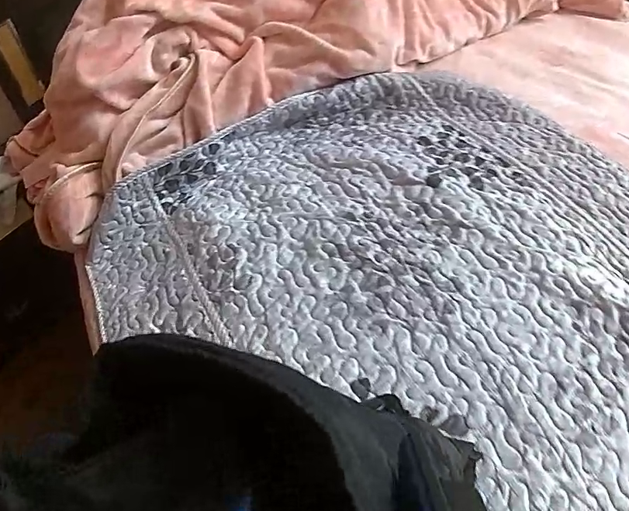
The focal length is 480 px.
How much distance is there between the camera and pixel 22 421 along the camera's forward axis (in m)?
1.082

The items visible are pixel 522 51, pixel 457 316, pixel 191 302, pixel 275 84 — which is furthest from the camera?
pixel 522 51

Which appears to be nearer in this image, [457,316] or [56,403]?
[457,316]

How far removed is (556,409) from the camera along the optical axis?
42.2 centimetres

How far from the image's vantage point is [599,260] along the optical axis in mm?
527

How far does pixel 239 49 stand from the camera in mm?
741

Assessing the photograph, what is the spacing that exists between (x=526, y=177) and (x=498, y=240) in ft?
0.455

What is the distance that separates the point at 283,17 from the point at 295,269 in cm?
45.4

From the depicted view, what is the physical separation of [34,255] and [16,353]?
1.192ft

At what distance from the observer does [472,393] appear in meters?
0.459

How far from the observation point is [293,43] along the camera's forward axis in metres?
0.746

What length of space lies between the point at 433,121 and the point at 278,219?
1.033ft

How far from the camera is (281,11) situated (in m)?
0.749

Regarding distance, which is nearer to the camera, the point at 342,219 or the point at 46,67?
the point at 342,219

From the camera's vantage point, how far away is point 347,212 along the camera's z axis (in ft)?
2.172

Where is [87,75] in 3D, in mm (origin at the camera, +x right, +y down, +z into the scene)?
(-348, -290, 642)

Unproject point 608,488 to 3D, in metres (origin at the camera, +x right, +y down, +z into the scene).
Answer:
(0.285, 0.213, 0.354)

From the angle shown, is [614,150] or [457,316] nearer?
[457,316]

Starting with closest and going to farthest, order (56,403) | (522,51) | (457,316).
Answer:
(457,316) → (522,51) → (56,403)

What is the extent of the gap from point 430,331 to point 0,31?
120.8 centimetres

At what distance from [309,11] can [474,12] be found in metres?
0.428

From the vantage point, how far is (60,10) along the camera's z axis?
0.954 meters

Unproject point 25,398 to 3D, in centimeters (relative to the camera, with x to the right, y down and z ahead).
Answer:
(-82.4, 37.0, 112.4)
